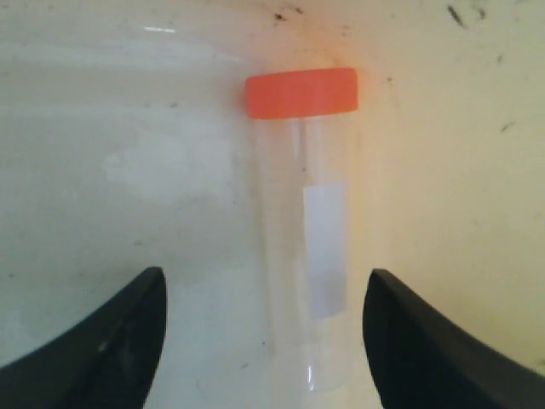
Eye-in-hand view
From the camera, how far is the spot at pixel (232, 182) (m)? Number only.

0.138

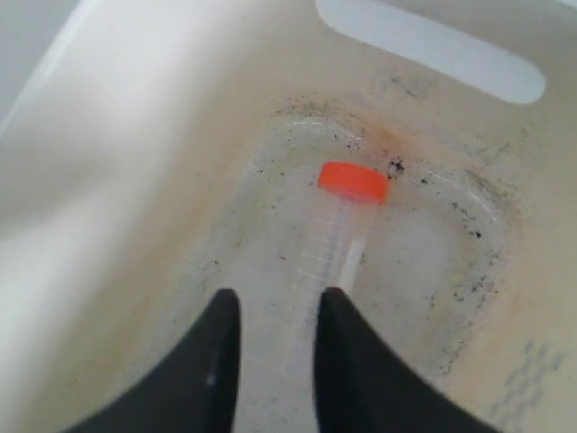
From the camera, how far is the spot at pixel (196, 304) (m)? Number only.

0.256

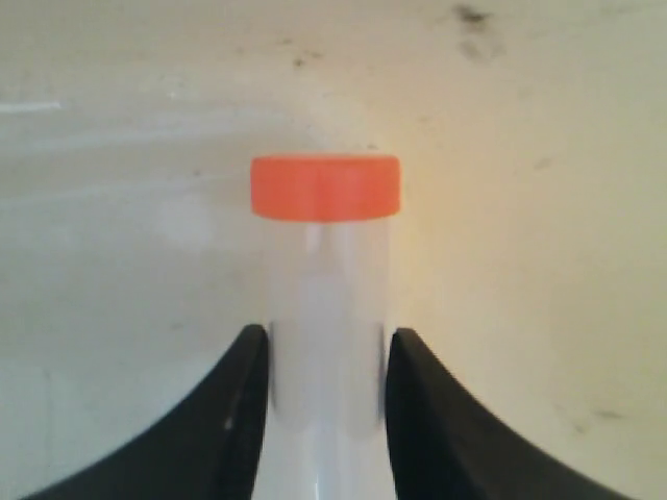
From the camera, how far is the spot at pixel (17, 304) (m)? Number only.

0.133

